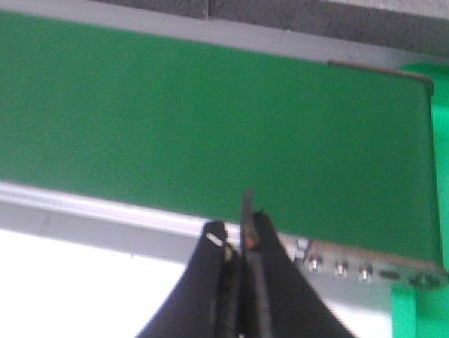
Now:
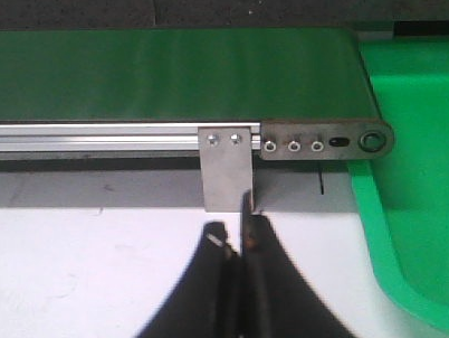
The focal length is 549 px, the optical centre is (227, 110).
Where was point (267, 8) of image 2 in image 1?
[337, 24]
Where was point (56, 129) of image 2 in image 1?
[94, 207]
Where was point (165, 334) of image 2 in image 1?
on the gripper
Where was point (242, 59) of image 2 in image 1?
[300, 123]
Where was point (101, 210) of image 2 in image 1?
[132, 262]
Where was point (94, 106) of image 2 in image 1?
[135, 180]
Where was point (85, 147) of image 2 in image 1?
[123, 223]
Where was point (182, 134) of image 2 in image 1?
hidden
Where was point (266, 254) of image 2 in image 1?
on the gripper
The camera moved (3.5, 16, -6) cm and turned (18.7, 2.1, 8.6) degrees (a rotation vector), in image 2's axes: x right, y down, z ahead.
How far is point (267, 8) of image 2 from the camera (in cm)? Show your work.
In image 1: (337, 24)
Lens distortion: small
With the camera's turn undone = (337, 24) rotated by (-18.7, -2.1, -8.6) degrees = (315, 190)
Disparity in y = 190 - 8 = 182 px
Pixels from centre = 190 - 110 = 80 px
Depth = (focal length × move down - pixels from centre × move ahead) / disparity = (549 × 16 - 80 × (-6)) / 182 = (8784 - (-480)) / 182 = 9264 / 182 = 50.9 cm
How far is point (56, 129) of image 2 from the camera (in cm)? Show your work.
In image 1: (94, 207)
Lens distortion: small
With the camera's turn undone = (94, 207) rotated by (-18.7, -2.1, -8.6) degrees = (87, 437)
Disparity in y = 437 - 129 = 308 px
Pixels from centre = 437 - 110 = 327 px
Depth = (focal length × move down - pixels from centre × move ahead) / disparity = (549 × 16 - 327 × (-6)) / 308 = (8784 - (-1962)) / 308 = 10746 / 308 = 34.9 cm
